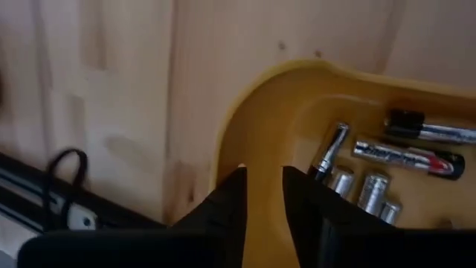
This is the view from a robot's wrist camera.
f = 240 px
If the silvery battery at [377, 181] were pushed sideways toward the image's nearest edge, would it go left or right?
right

If something struck the silver battery at [392, 208] on its left as seen in the photo, would the silver battery at [392, 208] move toward the edge or the middle of the frame?
the edge

Suppose you stand behind the camera facing the same way. Which shoulder, right or left, is the silver battery at [392, 208] closer to?
right

Does the left side of the frame lie nearer to the silvery battery at [377, 181] than the right side does?
no

